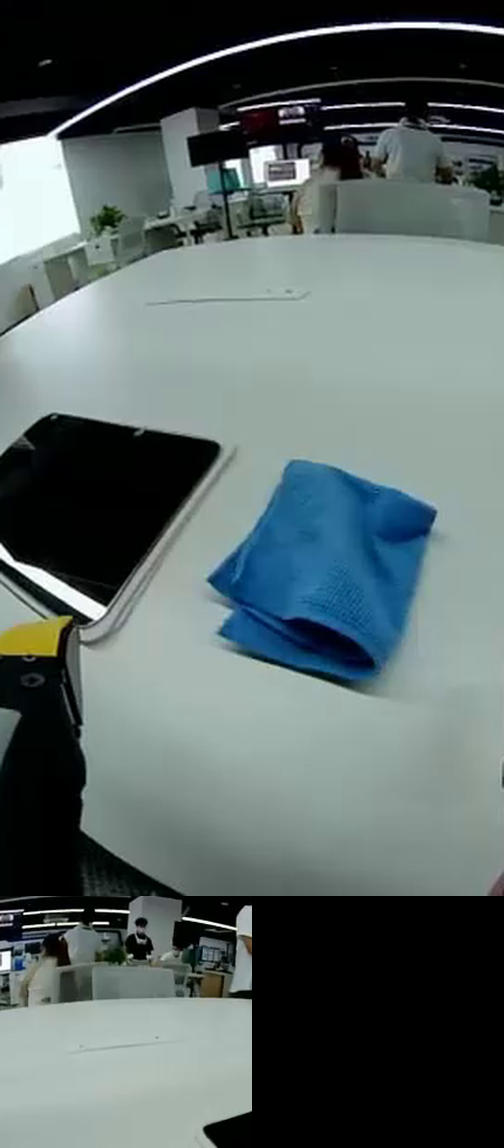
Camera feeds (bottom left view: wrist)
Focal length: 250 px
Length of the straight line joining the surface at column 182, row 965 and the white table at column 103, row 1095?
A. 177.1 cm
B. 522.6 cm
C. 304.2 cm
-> C.
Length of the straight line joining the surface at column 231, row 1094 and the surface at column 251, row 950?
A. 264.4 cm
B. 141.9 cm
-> B.
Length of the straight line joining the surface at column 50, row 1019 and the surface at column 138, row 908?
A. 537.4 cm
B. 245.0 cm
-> A.
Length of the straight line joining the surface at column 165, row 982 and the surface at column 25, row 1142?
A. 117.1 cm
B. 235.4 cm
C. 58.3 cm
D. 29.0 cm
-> A.
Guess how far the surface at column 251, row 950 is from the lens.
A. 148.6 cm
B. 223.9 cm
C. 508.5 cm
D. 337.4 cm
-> A.
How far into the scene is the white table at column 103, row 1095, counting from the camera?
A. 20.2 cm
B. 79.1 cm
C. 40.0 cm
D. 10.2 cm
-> C.
